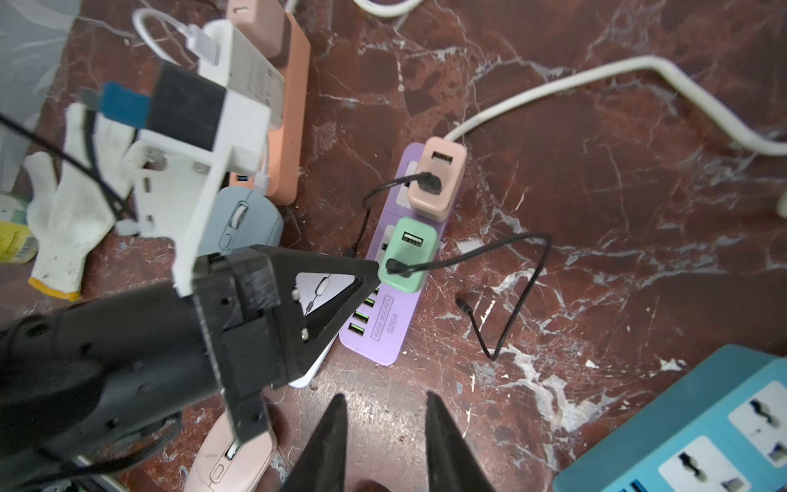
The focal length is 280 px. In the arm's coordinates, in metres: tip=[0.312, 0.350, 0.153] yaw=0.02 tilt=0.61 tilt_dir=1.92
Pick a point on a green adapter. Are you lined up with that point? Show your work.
Green adapter: pixel (411, 248)
Going straight down, the gripper lands at: (423, 331)
Error right in the picture: about 0.000 m
Error up in the picture: about 0.057 m
Picture right, in the arm's axes = (cos(yaw), sin(yaw)) = (cos(0.02), sin(0.02)) = (1.000, 0.020)
Picture up, in the arm's axes = (-sin(yaw), cos(yaw)) = (-0.020, 1.000)
Move = error right * picture right + error up * picture up = 0.000 * (1.000, 0.020) + 0.057 * (-0.020, 1.000) = (-0.001, 0.057) m
Target = tip + move = (0.312, 0.350) + (-0.001, 0.057) = (0.311, 0.407) m
Length of the move = sqrt((-0.001)^2 + 0.057^2) = 0.057 m
Lined up (within 0.02 m)? 0.057 >= 0.02, so no
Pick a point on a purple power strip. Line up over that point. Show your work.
Purple power strip: pixel (392, 311)
Going straight down, the gripper lands at: (423, 331)
Error right in the picture: about -0.021 m
Error up in the picture: about 0.017 m
Picture right, in the arm's axes = (cos(yaw), sin(yaw)) = (cos(0.02), sin(0.02)) = (1.000, 0.020)
Picture up, in the arm's axes = (-sin(yaw), cos(yaw)) = (-0.020, 1.000)
Move = error right * picture right + error up * picture up = -0.021 * (1.000, 0.020) + 0.017 * (-0.020, 1.000) = (-0.021, 0.017) m
Target = tip + move = (0.312, 0.350) + (-0.021, 0.017) = (0.291, 0.367) m
Length of the move = sqrt((-0.021)^2 + 0.017^2) = 0.027 m
Already lined up (within 0.02 m)? 0.027 >= 0.02, so no
